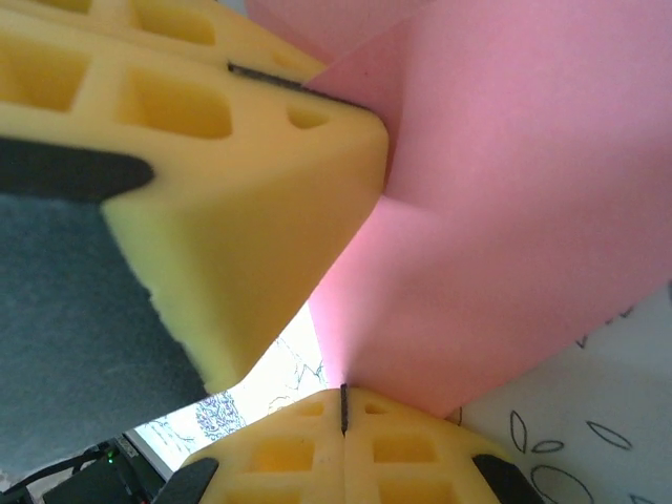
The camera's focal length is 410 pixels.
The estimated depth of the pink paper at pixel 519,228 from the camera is 52 mm.
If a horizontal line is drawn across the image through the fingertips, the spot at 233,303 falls above it.
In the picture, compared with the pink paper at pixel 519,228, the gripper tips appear lower.
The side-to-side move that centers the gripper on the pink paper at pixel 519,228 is 22 mm right.
